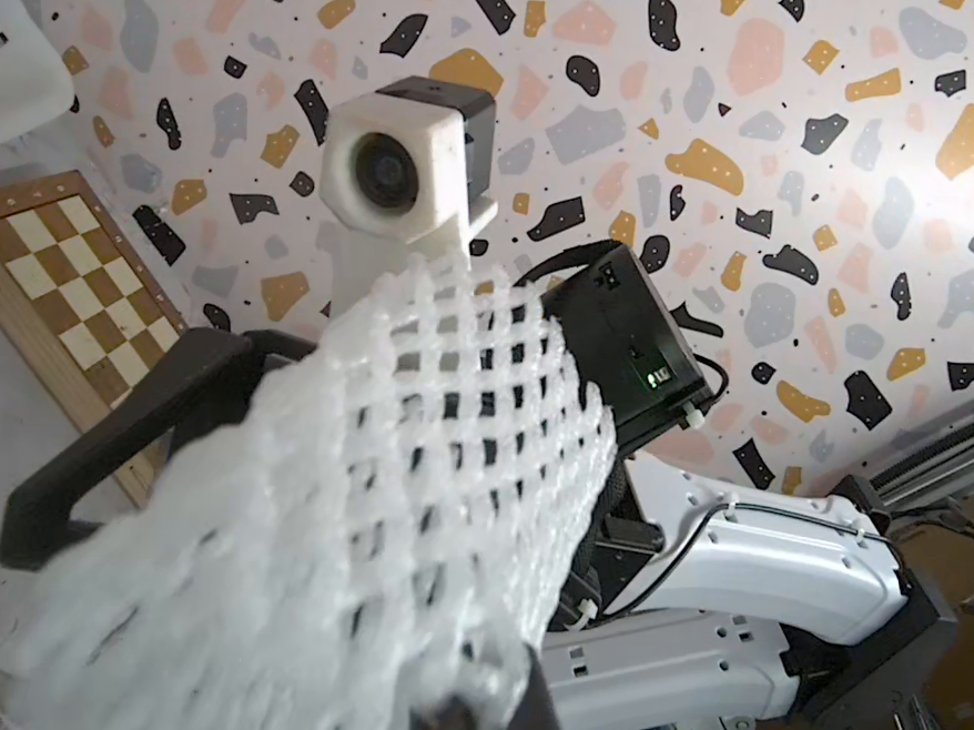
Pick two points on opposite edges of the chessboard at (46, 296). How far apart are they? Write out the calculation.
Physical size ≈ 10.7 cm
Endpoints: (2, 329), (125, 239)
Size in pixels = √((125 − 2)² + (329 − 239)²) = 152 px
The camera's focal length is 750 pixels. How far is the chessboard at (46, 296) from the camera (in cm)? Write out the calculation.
Distance from the camera = focal length × physical size / size in pixels = 750 × 10.7 / 152 = 52.8 cm
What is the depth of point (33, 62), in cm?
45.2
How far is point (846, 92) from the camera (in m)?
0.670
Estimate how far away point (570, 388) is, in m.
0.144
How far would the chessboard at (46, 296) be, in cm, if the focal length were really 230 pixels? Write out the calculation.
Distance from the camera = focal length × physical size / size in pixels = 230 × 10.7 / 152 = 16.2 cm
